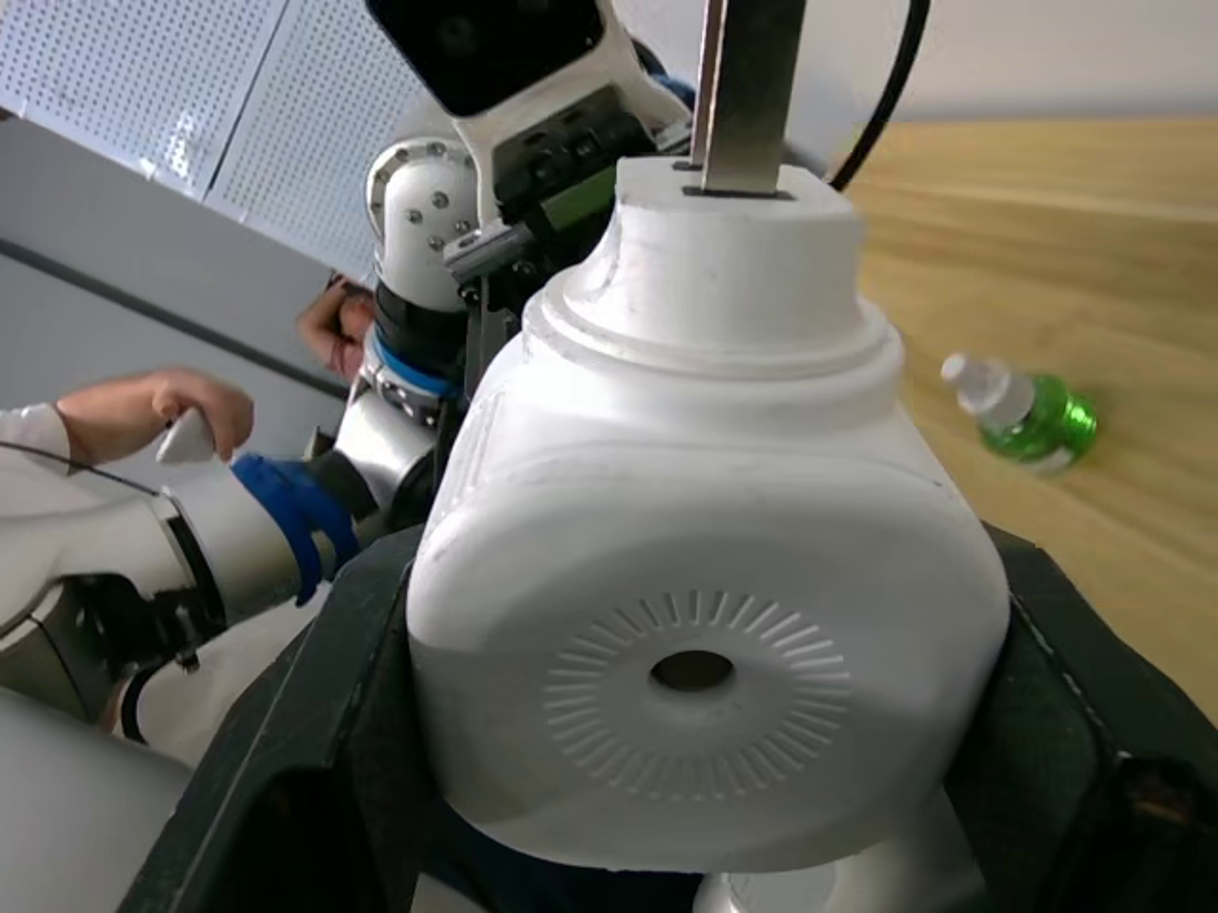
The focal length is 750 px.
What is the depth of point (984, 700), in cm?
7.4
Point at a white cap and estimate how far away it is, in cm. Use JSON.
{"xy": [996, 394], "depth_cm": 33.2}
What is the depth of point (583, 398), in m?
0.067
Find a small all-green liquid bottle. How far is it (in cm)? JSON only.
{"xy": [1034, 423], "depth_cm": 33.6}
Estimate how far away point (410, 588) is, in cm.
6.9
